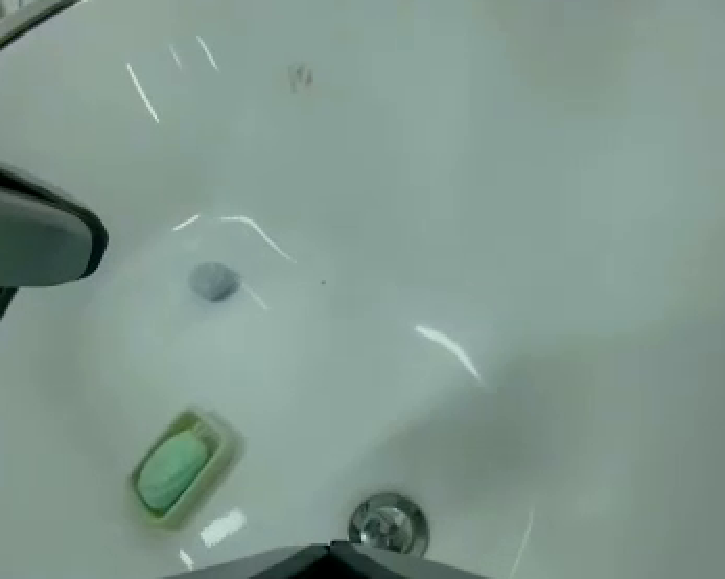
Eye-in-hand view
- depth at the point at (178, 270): 17.8 in
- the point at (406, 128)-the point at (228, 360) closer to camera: The point at (406, 128)
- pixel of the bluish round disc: (212, 283)
